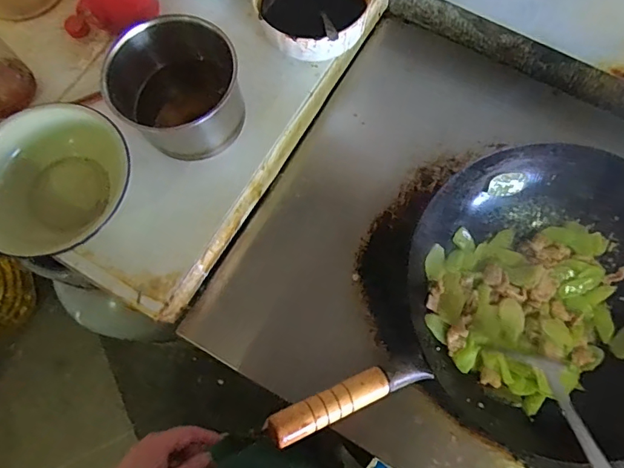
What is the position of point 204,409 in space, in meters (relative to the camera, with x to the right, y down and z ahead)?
(-0.308, 0.513, 1.413)

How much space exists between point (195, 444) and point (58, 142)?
1.407 ft

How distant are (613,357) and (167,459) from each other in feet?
1.832

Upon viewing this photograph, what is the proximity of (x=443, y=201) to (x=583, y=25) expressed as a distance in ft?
1.017

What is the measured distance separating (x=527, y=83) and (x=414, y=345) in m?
0.527

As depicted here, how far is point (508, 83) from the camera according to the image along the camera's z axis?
0.793 metres

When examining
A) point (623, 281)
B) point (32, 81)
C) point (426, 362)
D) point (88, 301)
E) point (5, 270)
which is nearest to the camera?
point (426, 362)

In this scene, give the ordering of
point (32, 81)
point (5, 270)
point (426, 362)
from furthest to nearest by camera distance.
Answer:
point (5, 270) → point (32, 81) → point (426, 362)

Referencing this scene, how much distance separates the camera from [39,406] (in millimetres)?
1549

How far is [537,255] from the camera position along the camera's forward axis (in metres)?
0.631

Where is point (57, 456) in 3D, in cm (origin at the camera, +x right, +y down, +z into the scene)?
(-76.3, 67.4, 150.0)

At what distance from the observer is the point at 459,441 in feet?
1.997

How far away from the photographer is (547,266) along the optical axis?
0.631 meters

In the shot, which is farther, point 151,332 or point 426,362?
point 151,332

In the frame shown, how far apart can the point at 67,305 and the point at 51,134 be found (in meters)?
0.415

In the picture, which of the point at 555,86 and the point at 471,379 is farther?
the point at 555,86

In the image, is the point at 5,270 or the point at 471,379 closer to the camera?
the point at 471,379

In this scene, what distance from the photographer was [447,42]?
0.812 meters

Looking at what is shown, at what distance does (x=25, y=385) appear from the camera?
155.4cm

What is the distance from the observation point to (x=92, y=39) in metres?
0.733

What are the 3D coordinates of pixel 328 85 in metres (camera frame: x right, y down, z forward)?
(0.029, -0.234, 0.723)

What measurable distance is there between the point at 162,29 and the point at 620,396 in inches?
29.30

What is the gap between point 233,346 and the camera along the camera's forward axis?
0.674 m
